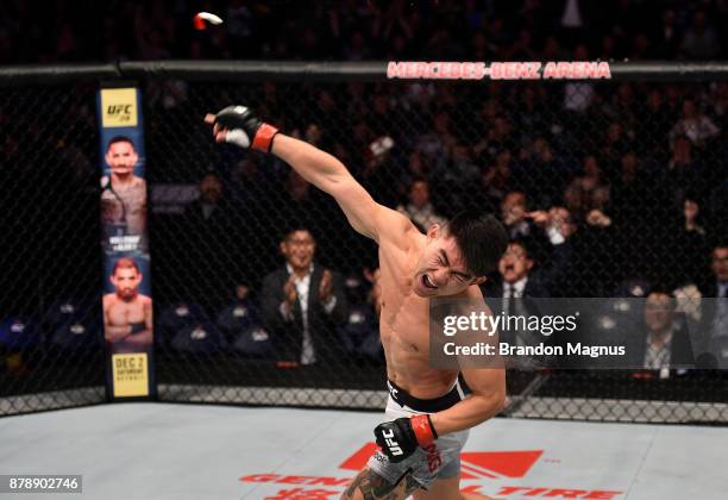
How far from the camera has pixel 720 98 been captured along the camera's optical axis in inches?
296

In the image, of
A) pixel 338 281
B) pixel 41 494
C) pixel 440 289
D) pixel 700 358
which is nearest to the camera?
pixel 440 289

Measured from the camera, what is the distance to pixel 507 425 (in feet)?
18.9

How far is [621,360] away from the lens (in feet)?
17.4

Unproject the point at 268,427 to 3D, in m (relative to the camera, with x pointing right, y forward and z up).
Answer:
(-0.49, 5.81, -0.92)

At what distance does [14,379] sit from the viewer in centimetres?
661

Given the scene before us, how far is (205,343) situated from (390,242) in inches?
144

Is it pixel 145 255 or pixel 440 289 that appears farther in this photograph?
pixel 145 255

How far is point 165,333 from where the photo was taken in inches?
278

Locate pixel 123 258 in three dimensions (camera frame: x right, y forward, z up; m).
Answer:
(-1.31, 6.14, -0.05)

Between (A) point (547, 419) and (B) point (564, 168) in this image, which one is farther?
(B) point (564, 168)

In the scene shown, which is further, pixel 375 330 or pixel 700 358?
pixel 375 330

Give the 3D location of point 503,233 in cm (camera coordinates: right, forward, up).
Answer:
(40, 321, 5)

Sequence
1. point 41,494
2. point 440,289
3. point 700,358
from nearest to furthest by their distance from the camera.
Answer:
point 440,289, point 41,494, point 700,358

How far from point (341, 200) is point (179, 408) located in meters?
2.93

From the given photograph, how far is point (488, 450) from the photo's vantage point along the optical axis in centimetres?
536

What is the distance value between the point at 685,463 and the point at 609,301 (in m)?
0.93

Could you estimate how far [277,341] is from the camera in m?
6.85

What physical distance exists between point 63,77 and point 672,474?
3.63 meters

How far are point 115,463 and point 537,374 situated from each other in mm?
2468

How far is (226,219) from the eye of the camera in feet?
23.9

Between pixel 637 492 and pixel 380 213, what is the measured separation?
1.97m

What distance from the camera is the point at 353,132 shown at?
7723mm
